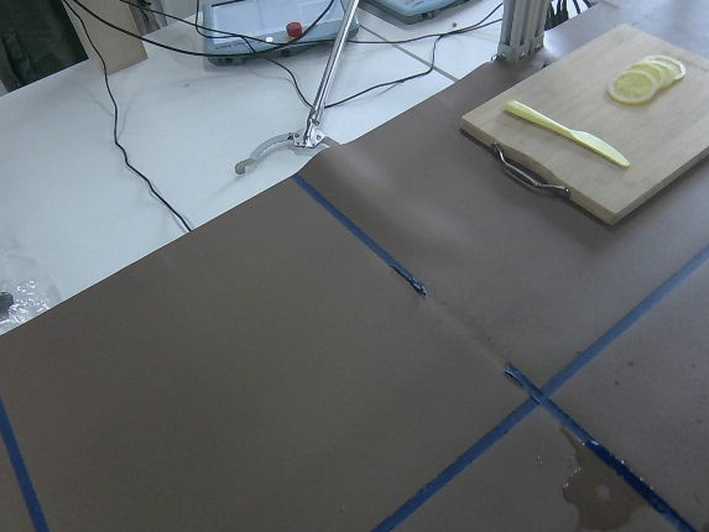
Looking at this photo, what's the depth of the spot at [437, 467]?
~47.7 cm
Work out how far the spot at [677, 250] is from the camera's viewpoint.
~60.5 cm
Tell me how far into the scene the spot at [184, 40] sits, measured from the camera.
~117.4 cm
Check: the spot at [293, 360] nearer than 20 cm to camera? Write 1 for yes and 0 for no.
0
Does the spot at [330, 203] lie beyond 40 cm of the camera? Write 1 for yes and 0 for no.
1
